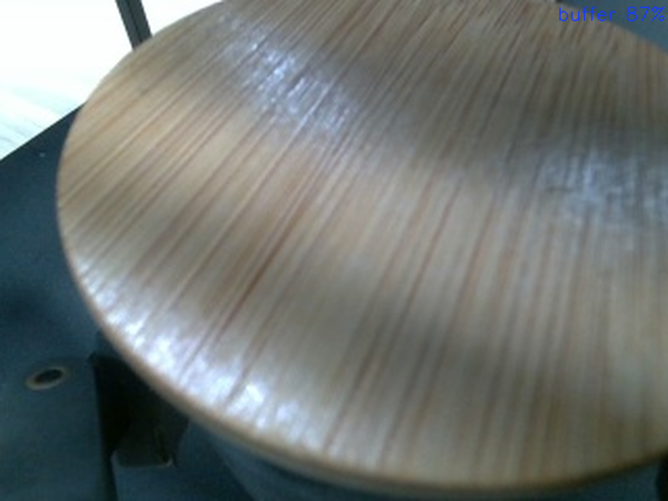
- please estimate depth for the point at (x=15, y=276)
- It's roughly 0.183 m from the lens.
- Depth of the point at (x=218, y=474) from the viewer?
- About 0.140 m.
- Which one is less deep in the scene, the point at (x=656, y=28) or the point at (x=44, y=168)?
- It looks like the point at (x=44, y=168) is nearer.
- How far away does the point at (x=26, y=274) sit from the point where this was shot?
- Approximately 0.183 m.
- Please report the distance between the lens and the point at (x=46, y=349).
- 0.164 m from the camera.
